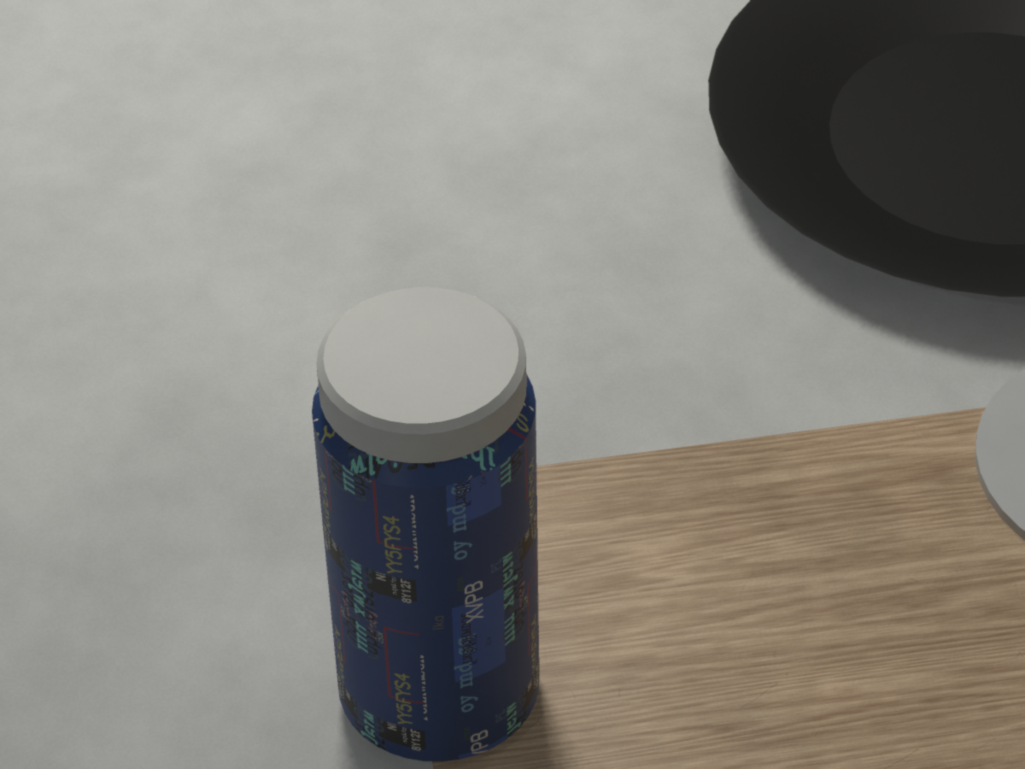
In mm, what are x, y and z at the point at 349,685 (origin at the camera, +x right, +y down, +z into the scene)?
(-48, 89, 812)

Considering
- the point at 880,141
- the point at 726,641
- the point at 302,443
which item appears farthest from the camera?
the point at 880,141

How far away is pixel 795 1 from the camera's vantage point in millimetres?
1058

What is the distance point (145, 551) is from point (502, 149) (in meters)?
0.230

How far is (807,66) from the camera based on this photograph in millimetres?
1043

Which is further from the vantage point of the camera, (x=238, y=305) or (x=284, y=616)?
(x=238, y=305)

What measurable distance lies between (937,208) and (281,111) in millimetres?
250

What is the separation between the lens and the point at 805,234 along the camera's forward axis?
95.8 cm

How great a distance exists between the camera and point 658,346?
0.950 m

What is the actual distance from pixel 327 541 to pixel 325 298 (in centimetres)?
20.8

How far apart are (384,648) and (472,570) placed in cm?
4.3

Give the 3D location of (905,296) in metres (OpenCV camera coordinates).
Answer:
(0.138, -0.031, 0.966)

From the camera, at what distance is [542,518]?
89.3 cm

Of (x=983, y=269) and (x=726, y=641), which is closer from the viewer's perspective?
(x=726, y=641)

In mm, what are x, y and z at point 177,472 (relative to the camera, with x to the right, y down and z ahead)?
(-111, 29, 911)

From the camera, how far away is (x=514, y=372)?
0.734 meters

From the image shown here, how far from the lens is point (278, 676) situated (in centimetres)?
84.9

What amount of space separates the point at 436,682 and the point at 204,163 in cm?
30.2

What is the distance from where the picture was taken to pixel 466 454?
73.0cm

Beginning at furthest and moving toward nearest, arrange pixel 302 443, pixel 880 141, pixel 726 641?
pixel 880 141 > pixel 302 443 > pixel 726 641

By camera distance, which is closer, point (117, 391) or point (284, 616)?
point (284, 616)

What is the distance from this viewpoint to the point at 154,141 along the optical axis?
1.032 metres

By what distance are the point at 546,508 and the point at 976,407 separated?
0.500ft
